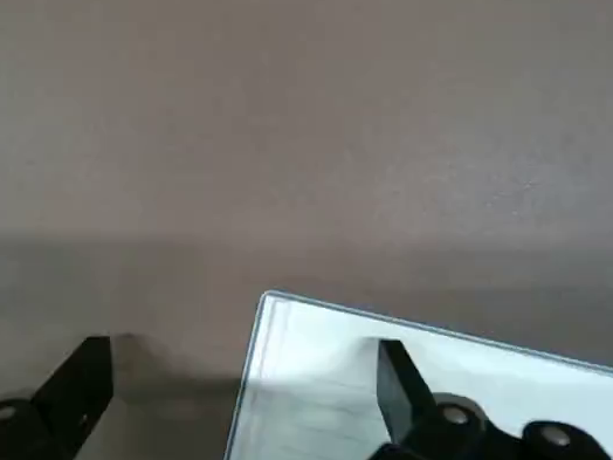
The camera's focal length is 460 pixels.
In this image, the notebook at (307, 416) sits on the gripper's right.
